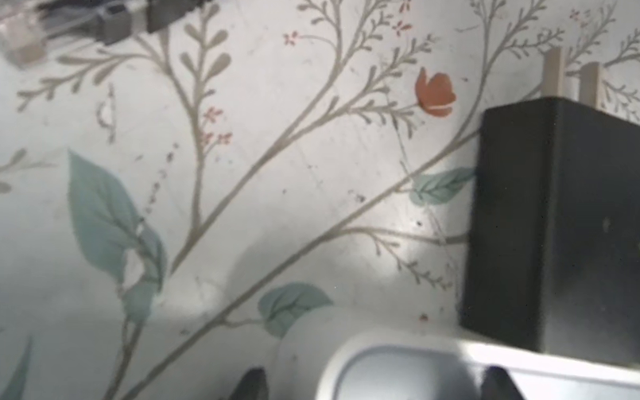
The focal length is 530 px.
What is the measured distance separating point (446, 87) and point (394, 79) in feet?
0.05

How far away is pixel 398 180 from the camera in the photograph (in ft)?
0.40

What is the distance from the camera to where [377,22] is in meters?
0.12

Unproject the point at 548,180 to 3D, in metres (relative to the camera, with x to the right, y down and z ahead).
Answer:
(0.047, -0.004, 0.107)

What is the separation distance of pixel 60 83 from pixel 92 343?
4.2cm

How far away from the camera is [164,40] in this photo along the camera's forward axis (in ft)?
0.34

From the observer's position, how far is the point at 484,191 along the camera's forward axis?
4.84 inches

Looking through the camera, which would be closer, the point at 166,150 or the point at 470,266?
the point at 166,150

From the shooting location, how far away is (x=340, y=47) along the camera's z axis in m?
0.12

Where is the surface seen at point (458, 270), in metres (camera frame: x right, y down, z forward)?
(0.033, 0.015, 0.127)

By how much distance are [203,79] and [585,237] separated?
83mm

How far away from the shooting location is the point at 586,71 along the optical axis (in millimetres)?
141

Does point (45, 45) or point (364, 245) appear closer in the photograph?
point (45, 45)

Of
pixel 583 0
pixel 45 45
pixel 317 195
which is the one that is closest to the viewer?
pixel 45 45

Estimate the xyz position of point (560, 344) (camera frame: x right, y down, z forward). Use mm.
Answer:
(48, 26, 107)

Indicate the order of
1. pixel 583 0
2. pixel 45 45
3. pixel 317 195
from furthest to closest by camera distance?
pixel 583 0 → pixel 317 195 → pixel 45 45

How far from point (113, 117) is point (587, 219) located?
9.5cm

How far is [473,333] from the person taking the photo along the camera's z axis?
0.393ft

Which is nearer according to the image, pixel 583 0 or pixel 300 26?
pixel 300 26

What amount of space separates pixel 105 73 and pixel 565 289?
9.6 centimetres

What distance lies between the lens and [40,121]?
0.10 meters

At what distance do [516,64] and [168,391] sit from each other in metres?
0.10

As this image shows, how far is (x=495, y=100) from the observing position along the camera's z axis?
0.429ft
